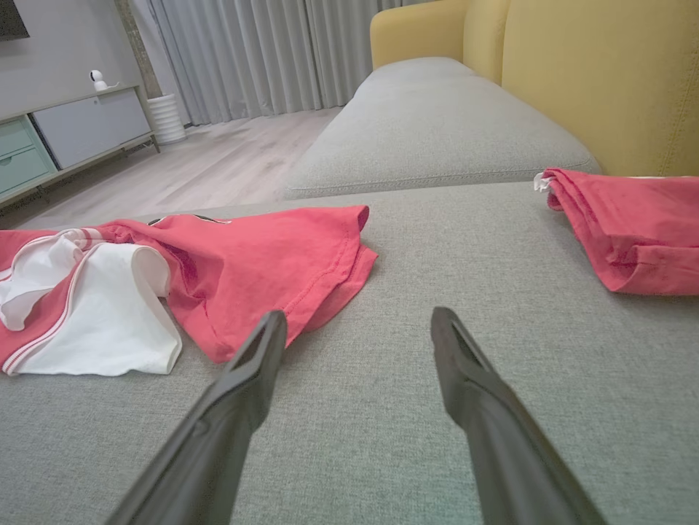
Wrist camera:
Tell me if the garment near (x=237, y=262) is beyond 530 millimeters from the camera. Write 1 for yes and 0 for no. 0
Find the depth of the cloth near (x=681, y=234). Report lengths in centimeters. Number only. 20.1
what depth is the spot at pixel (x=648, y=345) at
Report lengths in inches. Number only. 7.3
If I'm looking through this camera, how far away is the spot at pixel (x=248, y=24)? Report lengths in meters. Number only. 3.444
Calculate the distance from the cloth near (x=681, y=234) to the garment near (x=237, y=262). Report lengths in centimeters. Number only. 26.5
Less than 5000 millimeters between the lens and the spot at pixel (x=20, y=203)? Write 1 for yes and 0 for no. 1
